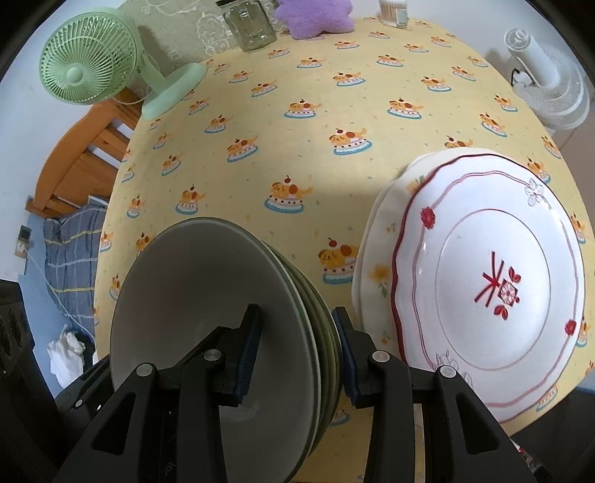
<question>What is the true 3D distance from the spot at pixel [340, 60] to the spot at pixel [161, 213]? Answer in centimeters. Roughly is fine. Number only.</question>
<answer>32</answer>
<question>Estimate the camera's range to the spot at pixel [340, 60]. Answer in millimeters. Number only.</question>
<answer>235</answer>
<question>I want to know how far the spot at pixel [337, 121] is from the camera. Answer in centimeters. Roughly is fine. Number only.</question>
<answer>21</answer>
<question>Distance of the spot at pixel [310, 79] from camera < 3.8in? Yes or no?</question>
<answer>no</answer>
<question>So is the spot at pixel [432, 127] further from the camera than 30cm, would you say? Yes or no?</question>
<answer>no</answer>
